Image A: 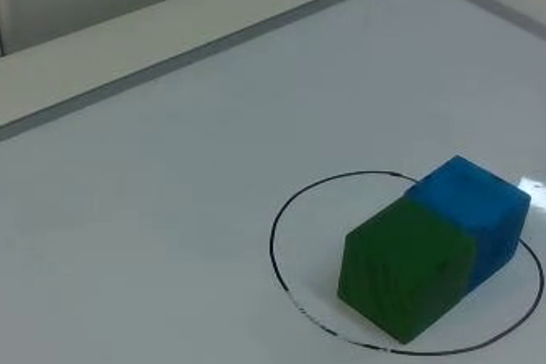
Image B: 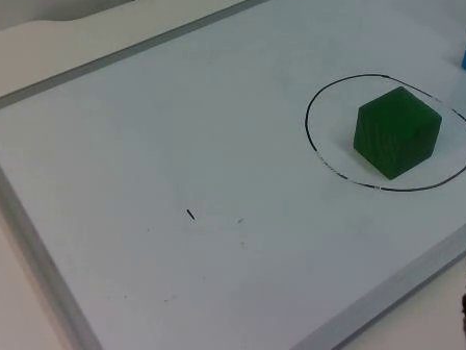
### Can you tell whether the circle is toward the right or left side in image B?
right

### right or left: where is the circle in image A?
right

